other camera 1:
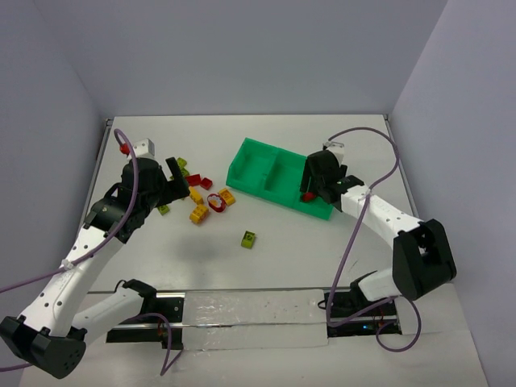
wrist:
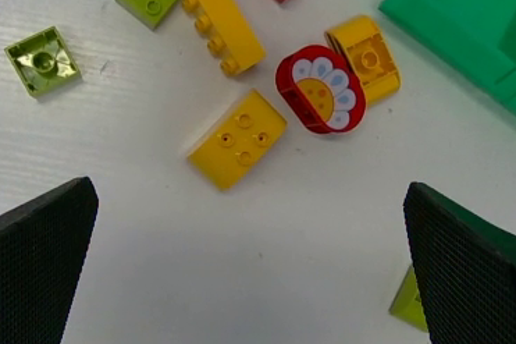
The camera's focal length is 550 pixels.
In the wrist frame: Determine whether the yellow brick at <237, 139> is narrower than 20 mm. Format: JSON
{"estimate": false}
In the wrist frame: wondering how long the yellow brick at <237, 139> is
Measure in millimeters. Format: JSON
{"estimate_mm": 60}
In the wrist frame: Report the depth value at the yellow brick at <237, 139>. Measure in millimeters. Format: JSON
{"estimate_mm": 333}
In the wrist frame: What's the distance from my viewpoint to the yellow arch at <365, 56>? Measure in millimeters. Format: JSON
{"estimate_mm": 386}
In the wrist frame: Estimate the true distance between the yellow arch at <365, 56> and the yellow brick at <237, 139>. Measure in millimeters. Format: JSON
{"estimate_mm": 117}
